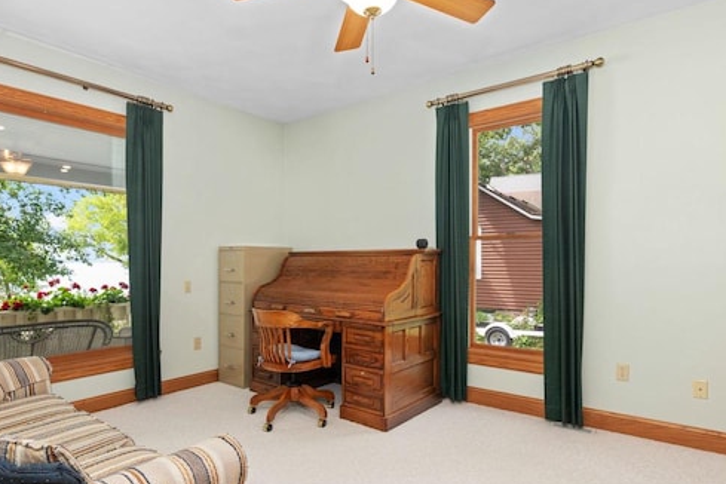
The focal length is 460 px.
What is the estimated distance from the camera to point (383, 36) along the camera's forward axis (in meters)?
3.14

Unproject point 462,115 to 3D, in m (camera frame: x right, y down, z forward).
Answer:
(0.78, -1.01, 3.71)

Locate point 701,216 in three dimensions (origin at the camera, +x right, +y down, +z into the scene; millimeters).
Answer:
(2031, -153, 2893)

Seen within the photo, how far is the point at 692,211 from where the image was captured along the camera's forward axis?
292 cm

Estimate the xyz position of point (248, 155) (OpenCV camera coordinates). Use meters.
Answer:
(-1.19, -0.89, 4.64)

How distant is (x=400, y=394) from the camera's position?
329 cm

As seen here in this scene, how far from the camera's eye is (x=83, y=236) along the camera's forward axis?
348 centimetres

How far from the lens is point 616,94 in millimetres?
3155

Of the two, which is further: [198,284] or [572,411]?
[198,284]

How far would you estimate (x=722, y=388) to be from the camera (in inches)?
111

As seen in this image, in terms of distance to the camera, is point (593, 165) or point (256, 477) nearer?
point (256, 477)

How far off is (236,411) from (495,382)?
6.58 ft

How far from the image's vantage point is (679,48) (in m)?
2.97

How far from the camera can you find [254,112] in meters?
4.62

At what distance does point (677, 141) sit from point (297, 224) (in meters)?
3.29

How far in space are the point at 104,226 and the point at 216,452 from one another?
292 cm

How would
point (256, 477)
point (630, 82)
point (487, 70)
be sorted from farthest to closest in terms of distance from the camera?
point (487, 70), point (630, 82), point (256, 477)

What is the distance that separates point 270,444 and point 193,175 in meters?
2.47

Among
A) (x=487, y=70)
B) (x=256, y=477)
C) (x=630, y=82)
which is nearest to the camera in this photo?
(x=256, y=477)

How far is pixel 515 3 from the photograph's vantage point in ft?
9.18

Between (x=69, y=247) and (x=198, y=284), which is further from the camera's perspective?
(x=198, y=284)

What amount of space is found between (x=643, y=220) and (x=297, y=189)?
3.13m

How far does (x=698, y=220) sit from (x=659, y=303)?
1.81 ft
